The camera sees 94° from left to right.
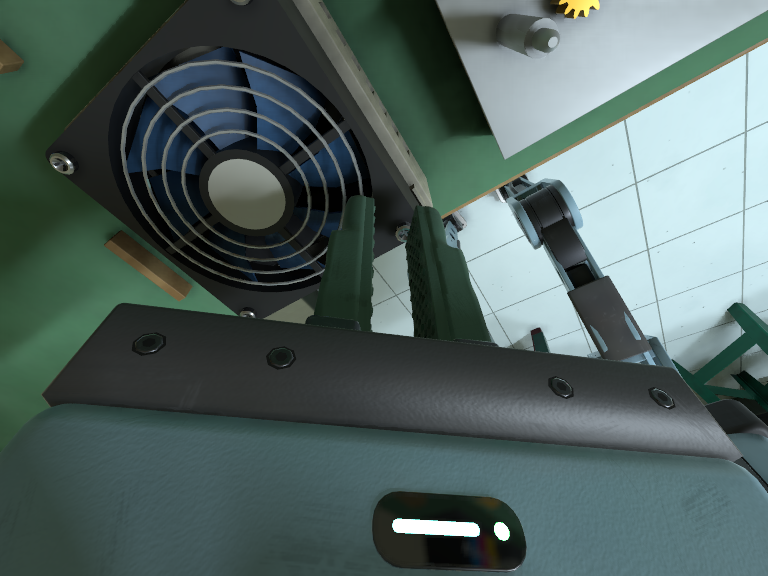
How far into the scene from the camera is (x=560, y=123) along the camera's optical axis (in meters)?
0.17

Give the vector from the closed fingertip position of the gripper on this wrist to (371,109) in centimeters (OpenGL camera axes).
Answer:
(-0.8, 5.4, -1.3)

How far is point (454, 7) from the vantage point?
0.14m

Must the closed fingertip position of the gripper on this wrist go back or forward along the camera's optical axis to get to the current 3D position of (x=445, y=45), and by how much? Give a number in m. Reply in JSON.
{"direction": "forward", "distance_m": 0.031}

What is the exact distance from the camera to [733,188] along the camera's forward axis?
1.07m

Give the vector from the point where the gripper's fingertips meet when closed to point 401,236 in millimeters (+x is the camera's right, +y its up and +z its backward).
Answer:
(5, -3, -19)

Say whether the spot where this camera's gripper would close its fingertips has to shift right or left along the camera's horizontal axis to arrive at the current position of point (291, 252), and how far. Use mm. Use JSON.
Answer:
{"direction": "left", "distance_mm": 53}

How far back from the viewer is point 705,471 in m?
0.06

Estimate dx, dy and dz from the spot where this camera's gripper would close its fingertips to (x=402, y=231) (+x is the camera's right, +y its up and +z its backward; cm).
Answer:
(0.6, -0.1, -1.8)

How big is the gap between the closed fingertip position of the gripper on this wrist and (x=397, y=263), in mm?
1096

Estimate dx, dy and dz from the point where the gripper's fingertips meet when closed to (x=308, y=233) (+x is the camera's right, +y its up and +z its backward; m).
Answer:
(-0.046, 0.004, -0.056)

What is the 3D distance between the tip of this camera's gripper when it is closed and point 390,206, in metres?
0.02

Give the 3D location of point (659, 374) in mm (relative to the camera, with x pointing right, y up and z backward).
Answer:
(56, -18, -73)

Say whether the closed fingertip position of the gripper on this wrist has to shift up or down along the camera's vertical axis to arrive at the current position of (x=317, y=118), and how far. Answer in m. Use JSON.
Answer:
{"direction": "up", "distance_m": 0.049}

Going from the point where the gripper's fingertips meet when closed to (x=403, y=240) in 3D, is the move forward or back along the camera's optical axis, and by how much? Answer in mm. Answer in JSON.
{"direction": "forward", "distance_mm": 19}

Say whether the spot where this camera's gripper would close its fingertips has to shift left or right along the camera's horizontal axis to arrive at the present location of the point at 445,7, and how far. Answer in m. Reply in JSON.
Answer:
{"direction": "right", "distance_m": 0.022}

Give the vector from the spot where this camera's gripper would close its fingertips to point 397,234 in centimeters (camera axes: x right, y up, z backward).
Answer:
(0.3, -0.3, -1.6)
